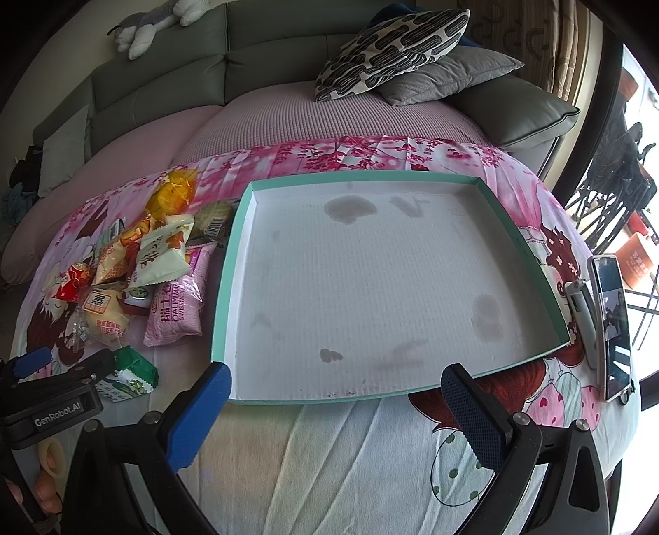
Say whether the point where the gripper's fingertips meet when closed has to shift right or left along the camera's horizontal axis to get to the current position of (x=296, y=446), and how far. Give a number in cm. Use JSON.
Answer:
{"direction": "left", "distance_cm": 2.6}

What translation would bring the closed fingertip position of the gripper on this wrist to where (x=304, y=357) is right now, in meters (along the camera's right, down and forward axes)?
(-0.023, 0.013, 0.053)

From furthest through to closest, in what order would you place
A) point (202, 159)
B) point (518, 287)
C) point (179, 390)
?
point (202, 159) → point (518, 287) → point (179, 390)

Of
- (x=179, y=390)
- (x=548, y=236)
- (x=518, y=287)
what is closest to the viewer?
(x=179, y=390)

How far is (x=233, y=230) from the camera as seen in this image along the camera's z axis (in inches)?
8.58

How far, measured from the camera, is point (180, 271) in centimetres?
17.8

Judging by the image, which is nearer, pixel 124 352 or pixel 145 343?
pixel 124 352

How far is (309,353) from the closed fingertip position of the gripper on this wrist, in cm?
5.9

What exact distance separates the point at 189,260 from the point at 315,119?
0.386 meters

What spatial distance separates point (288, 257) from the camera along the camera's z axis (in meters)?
0.232

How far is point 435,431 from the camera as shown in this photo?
0.482ft

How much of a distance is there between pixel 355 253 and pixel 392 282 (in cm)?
4.5

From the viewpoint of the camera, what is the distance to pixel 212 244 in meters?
0.223

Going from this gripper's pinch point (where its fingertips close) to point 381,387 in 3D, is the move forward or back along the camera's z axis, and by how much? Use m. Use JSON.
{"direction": "forward", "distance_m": 0.040}

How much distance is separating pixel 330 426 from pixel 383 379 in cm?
5.1

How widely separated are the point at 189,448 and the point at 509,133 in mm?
665

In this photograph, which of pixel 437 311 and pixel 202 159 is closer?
pixel 437 311

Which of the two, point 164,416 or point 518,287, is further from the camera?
point 518,287

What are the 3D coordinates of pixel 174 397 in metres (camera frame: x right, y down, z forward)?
(-0.132, 0.088, 0.164)

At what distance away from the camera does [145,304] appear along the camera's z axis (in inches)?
7.30

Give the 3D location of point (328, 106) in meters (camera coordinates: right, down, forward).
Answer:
(-0.013, -0.393, 0.437)

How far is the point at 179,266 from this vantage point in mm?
178

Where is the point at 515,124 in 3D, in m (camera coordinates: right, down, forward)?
(0.400, -0.368, 0.359)

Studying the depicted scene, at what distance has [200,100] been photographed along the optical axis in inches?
26.26

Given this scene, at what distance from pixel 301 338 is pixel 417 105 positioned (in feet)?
1.871

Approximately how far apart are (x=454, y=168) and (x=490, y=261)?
18.4cm

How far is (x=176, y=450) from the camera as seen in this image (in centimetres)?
5.5
